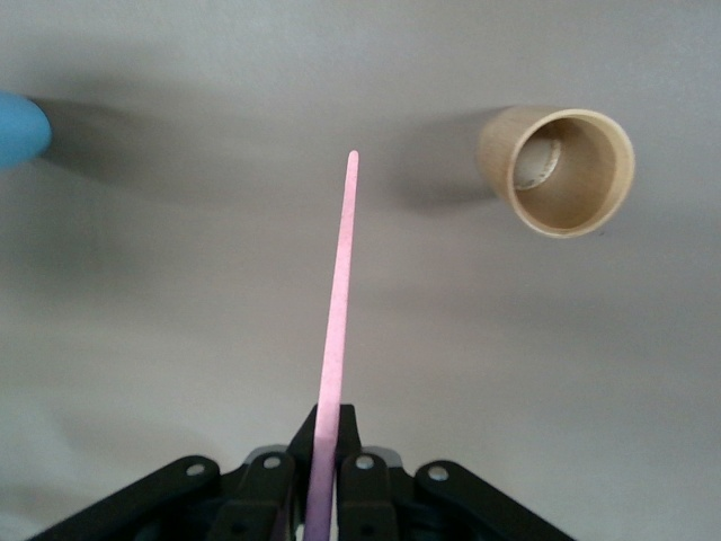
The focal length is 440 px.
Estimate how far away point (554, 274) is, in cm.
44.2
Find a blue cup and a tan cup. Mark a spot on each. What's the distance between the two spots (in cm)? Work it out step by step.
Blue cup: pixel (26, 134), depth ≈ 38.4 cm
Tan cup: pixel (561, 163), depth ≈ 38.0 cm
Offset across the image ≈ 47.4 cm
Depth offset = 38.4 - 38.0 = 0.4 cm
Distance = √(offset across the image² + depth offset²) = √(47.4² + 0.4²) = 47.4 cm
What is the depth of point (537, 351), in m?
0.477
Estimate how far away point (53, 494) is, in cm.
62.0
